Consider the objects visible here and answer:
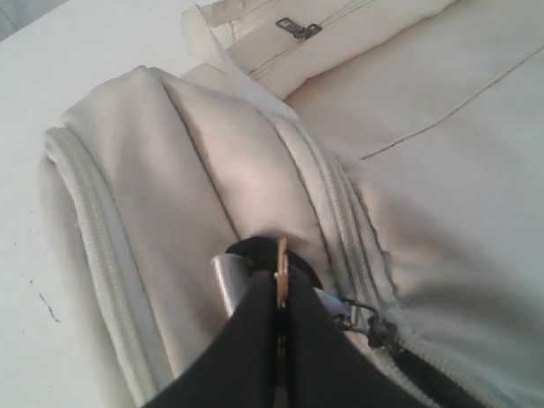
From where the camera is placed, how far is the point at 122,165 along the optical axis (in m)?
0.177

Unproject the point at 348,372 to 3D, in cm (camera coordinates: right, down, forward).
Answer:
(1.3, 2.7, 7.3)

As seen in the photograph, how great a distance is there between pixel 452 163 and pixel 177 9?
30.5 cm

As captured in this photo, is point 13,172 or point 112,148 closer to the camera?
point 112,148

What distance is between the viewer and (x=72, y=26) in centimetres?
43.4

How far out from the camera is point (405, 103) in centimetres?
27.4

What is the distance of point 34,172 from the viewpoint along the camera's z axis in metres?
0.384

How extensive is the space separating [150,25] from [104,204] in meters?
0.309

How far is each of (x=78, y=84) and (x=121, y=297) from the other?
32.6cm

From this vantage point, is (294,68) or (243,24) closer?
(294,68)

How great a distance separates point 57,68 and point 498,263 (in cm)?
40.7

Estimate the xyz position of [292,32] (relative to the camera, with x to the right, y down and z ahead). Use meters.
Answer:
(0.014, -0.115, 0.291)

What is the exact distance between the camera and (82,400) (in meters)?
0.322

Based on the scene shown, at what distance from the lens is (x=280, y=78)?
0.910 feet

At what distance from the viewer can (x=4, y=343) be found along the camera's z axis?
33.8 cm

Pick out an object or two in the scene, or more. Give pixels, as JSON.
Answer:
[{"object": "dark zipper slider", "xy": [376, 332]}, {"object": "short silver cylinder", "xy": [226, 276]}]

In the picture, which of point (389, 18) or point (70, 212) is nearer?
point (70, 212)

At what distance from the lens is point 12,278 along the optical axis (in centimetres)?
35.4
